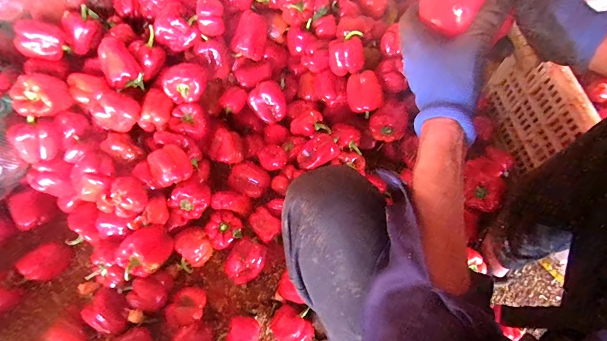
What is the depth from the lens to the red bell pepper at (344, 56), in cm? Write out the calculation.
Edges: (345, 38), (345, 75)
True size across the view ≈ 9.0 cm
Size in pixels = 75 - 38 = 37 px
Focal length ≈ 320 px
Distance from the camera = focal length · true size / size in pixels = 320 · 9.0 / 37 = 77.8 cm
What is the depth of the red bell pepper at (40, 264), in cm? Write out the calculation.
Edges: (23, 276), (71, 248)
True size across the view ≈ 12.5 cm
Size in pixels = √((71 - 23)² + (276 - 248)²) = 56 px
Distance from the camera = focal length · true size / size in pixels = 320 · 12.5 / 56 = 71.4 cm
